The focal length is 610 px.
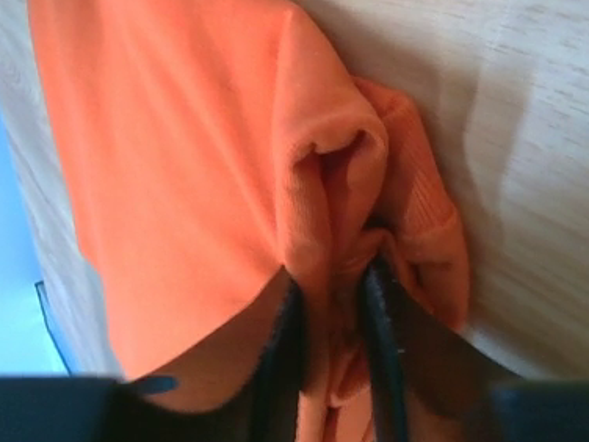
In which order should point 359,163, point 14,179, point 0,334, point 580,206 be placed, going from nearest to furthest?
point 580,206 → point 359,163 → point 14,179 → point 0,334

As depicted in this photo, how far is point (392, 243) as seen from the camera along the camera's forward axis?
125 millimetres

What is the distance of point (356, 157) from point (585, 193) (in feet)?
0.139

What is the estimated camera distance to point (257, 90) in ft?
0.482

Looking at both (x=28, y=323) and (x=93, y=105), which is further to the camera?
(x=28, y=323)

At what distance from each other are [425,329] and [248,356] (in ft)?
0.095

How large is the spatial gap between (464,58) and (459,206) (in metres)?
0.030

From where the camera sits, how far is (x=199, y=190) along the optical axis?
0.184 m

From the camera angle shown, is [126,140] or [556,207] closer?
[556,207]

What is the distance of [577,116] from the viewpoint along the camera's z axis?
91mm

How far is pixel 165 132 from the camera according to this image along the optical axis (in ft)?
0.653

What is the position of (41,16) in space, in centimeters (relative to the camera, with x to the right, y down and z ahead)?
(-11.6, -9.5, 28.3)

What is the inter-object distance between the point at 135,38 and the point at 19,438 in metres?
0.183

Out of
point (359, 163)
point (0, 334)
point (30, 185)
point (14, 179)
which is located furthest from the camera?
point (0, 334)

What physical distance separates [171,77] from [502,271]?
0.374ft

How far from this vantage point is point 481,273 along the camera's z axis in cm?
12.1

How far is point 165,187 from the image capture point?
0.208 meters

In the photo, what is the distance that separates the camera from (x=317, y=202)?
120 millimetres

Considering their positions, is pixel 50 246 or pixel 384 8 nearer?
pixel 384 8

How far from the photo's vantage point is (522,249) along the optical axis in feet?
0.361

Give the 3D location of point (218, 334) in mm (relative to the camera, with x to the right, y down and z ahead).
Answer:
(-12, 18, 98)

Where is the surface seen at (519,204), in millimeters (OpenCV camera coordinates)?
(41, -3, 107)
